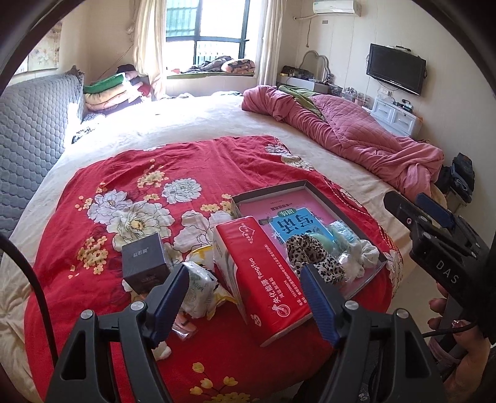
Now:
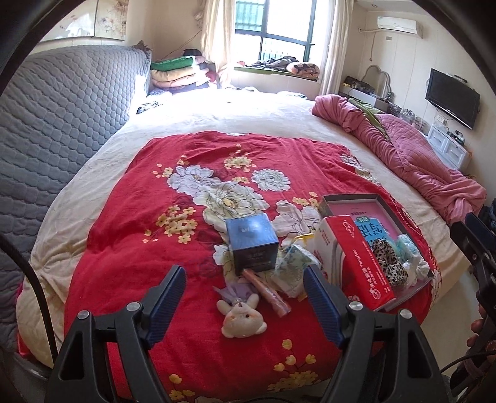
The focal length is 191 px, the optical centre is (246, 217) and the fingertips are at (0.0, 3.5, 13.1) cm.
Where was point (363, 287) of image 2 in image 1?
[263, 304]
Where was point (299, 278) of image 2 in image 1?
[195, 298]
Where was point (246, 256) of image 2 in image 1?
[141, 280]
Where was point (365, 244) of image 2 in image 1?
[270, 248]
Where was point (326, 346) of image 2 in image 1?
[246, 366]
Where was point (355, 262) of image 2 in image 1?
[251, 274]
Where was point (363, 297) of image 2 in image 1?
[264, 316]
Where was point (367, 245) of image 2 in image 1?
[275, 247]
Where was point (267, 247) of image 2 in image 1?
[156, 269]
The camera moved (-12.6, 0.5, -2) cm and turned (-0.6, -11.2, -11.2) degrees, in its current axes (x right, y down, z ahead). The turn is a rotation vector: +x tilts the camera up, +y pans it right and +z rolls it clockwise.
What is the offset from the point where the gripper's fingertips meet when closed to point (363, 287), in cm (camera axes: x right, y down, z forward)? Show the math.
Same point in image 1: (263, 304)
Lens distortion: too large to triangulate
Depth ≈ 21.7 cm
Right of the camera ≈ 16.4 cm
Down from the camera ≈ 9.8 cm
Offset = (right, down, depth) - fingertips = (16.4, 9.8, 21.7) - (0.0, 3.5, 13.1) = (16.4, 6.3, 8.6) cm
Would the fingertips close on that exact spot? no
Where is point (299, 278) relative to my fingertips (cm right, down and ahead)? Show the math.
Same point in image 1: (195, 298)
Lens distortion: too large to triangulate
Depth ≈ 27.6 cm
Right of the camera ≈ 8.3 cm
Down from the camera ≈ 9.6 cm
Offset = (right, down, depth) - fingertips = (8.3, 9.6, 27.6) - (0.0, 3.5, 13.1) = (8.3, 6.1, 14.5) cm
Would the fingertips close on that exact spot? no
